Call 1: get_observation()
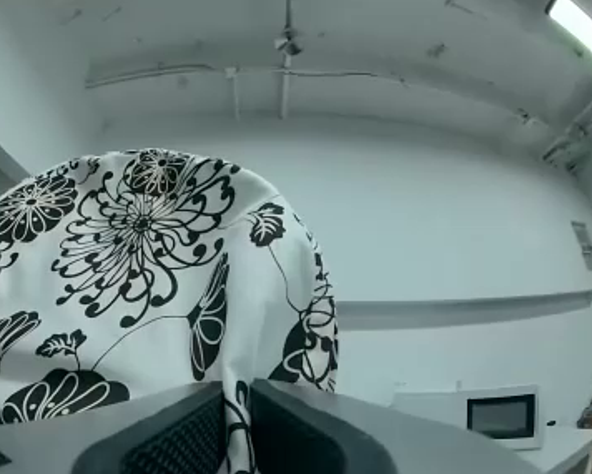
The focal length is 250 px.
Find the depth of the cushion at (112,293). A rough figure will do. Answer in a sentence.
The range from the camera to the cushion at (112,293) is 5 in.
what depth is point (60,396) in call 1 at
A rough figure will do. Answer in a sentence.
The z-distance from the camera to point (60,396) in call 1 is 3 in.
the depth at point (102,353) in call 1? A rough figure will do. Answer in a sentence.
Along the camera's viewing axis, point (102,353) in call 1 is 4 in out.
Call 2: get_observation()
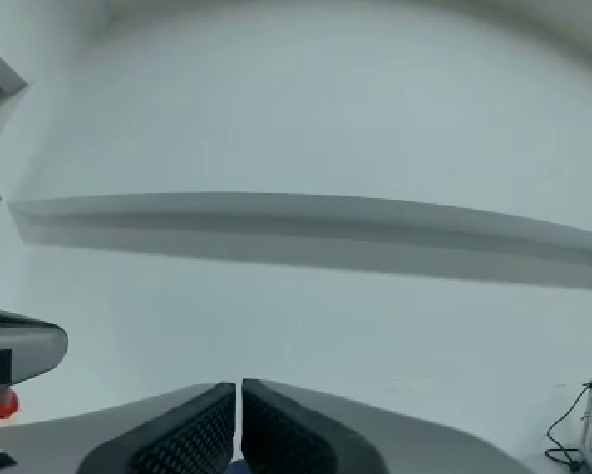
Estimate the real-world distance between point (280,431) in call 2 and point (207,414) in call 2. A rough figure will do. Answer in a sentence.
Point (280,431) in call 2 and point (207,414) in call 2 sit about 1 in from each other.
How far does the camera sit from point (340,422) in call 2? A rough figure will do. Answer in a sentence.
Seen from the camera, point (340,422) in call 2 lies at a depth of 3 in.
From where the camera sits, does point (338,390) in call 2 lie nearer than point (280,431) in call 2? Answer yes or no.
no
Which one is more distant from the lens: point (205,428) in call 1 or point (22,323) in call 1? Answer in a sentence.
Between point (22,323) in call 1 and point (205,428) in call 1, the one that lies farther from the camera is point (22,323) in call 1.
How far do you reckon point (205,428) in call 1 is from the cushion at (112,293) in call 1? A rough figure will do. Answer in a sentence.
The cushion at (112,293) in call 1 lies at a distance from point (205,428) in call 1 of about 4 in.
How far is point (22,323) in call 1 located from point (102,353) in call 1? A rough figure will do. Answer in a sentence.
The straight-line distance between point (22,323) in call 1 and point (102,353) in call 1 is 3 in.
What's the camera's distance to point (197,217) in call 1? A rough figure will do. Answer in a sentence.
The camera's distance to point (197,217) in call 1 comes out to 6 in.
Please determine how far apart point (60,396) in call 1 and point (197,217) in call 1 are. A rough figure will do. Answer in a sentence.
A straight line from point (60,396) in call 1 to point (197,217) in call 1 would be 5 in long.
